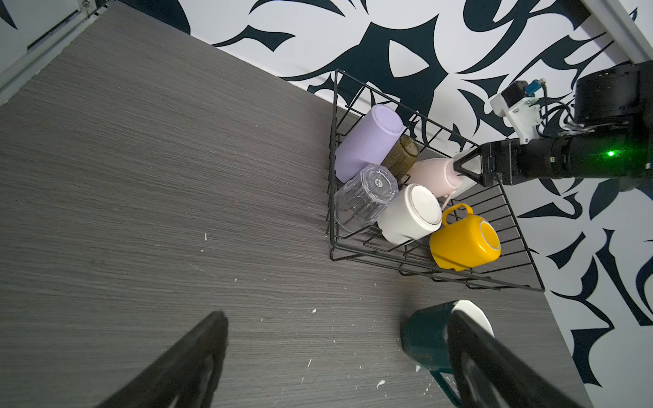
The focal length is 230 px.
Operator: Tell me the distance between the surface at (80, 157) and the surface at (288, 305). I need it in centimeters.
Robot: approx 31.4 centimeters
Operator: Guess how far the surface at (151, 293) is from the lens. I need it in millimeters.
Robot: Looks like 254 millimeters.
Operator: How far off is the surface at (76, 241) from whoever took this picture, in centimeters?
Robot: Somewhere near 24.5 centimeters.
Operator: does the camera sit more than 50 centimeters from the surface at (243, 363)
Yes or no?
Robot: no
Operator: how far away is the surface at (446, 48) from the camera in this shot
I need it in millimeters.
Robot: About 519 millimeters from the camera.
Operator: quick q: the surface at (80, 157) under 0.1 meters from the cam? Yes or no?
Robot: no
